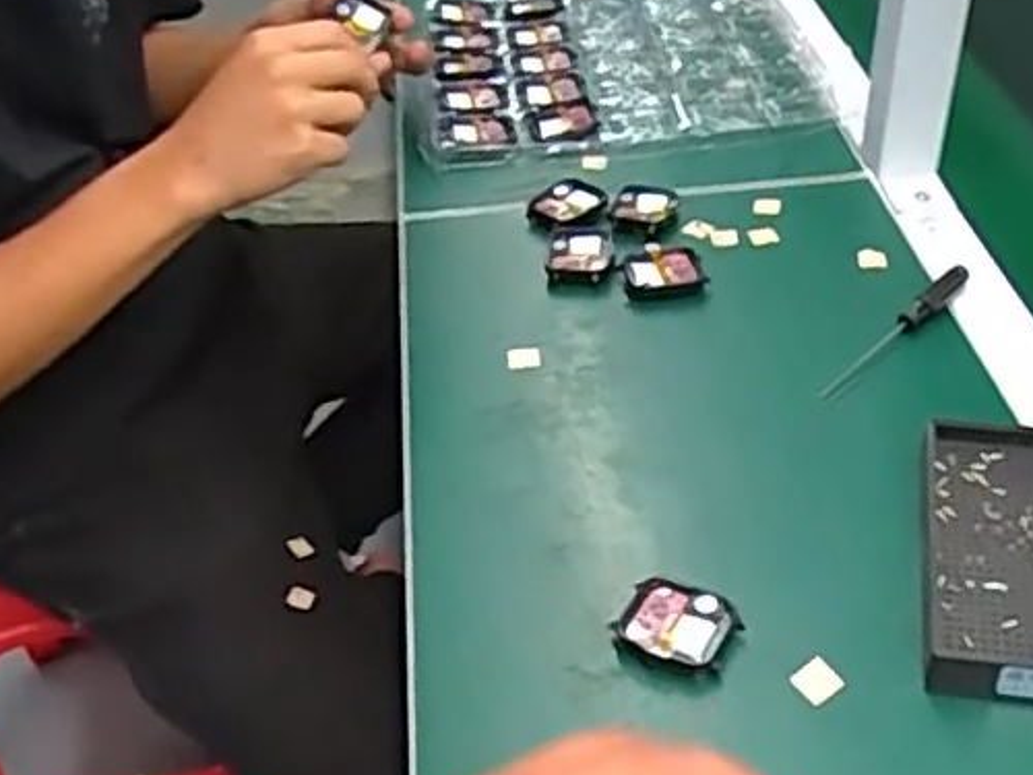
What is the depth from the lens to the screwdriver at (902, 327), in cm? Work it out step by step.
Edges: (825, 399), (968, 270)
True size across the line of sight ≈ 10.2 cm
Size in pixels = √((968 - 825)² + (399 - 270)²) = 193 px
Focal length ≈ 1150 px
Depth = focal length × true size / size in pixels = 1150 × 10.2 / 193 = 60.8 cm
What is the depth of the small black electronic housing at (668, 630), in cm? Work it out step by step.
Edges: (623, 608), (731, 640)
True size across the line of sight ≈ 4.6 cm
Size in pixels = √((731 - 623)² + (640 - 608)²) = 113 px
Depth = focal length × true size / size in pixels = 1150 × 4.6 / 113 = 46.8 cm
